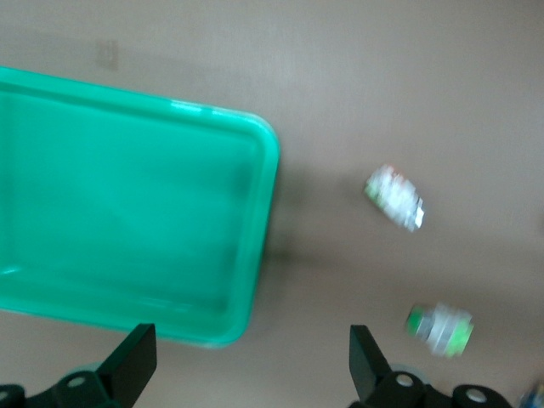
The real-world distance between the whitish at (393, 197) and the surface at (128, 53) is approximately 31.4 cm.
From the lens, the whitish at (393, 197) is about 35.9 cm away.
The surface at (132, 134) is at a depth of 35.2 cm.
The camera is separated from the surface at (439, 84) by 33.3 cm.
The surface at (132, 68) sits 33.5 cm from the camera.
Between the surface at (19, 234) and the surface at (392, 42), the distance is 46.7 cm.
Between the surface at (75, 38) and the surface at (19, 234), the nearer to the camera turns out to be the surface at (75, 38).
The estimated depth of the surface at (392, 42) from the camera is 32.3 cm.
